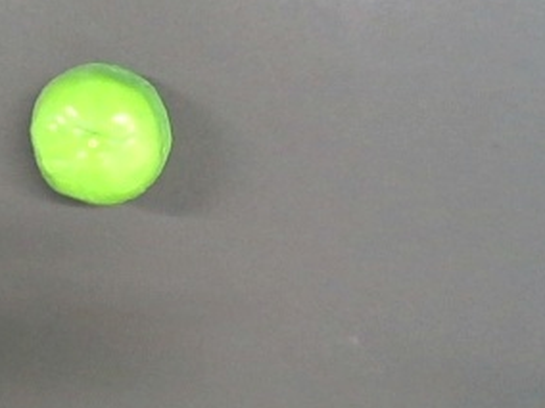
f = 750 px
To pick up the apple @ [100, 133], how wide is it across? Answer: approximately 73 millimetres
How far off is the apple @ [100, 133] from whoever took this picture? Answer: approximately 363 millimetres
